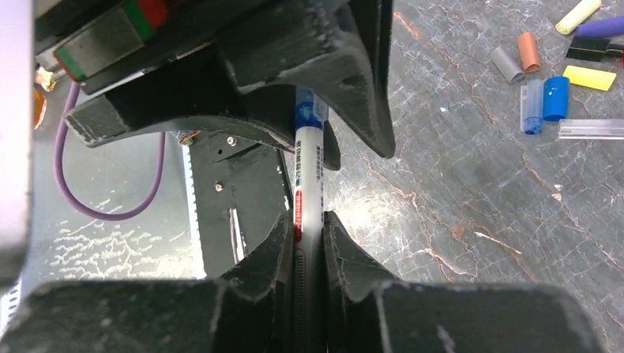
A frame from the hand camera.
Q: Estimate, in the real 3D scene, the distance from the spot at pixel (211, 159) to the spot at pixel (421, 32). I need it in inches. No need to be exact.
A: About 10 inches.
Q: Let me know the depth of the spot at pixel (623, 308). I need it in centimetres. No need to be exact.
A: Approximately 22 centimetres.
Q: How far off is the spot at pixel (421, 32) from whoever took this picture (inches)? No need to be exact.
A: Approximately 13 inches.
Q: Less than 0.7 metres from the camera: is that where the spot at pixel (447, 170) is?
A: yes
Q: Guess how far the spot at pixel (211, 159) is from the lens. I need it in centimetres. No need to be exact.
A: Depth: 40 centimetres.
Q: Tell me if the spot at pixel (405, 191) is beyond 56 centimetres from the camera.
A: no
